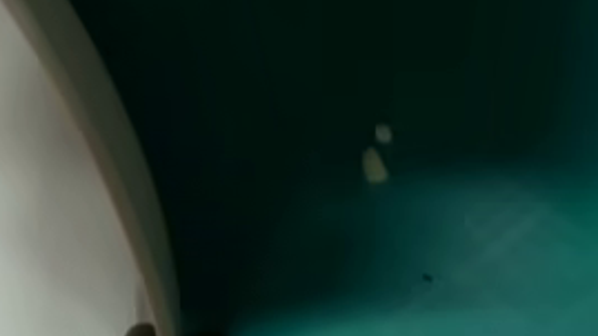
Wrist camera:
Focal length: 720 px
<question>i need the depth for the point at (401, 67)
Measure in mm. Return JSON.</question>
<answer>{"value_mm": 81}</answer>
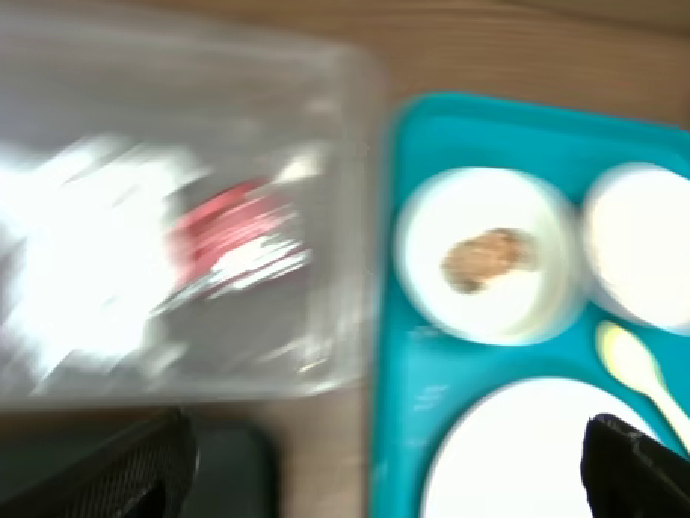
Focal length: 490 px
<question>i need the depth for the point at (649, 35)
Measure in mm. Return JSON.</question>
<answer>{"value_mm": 444}</answer>
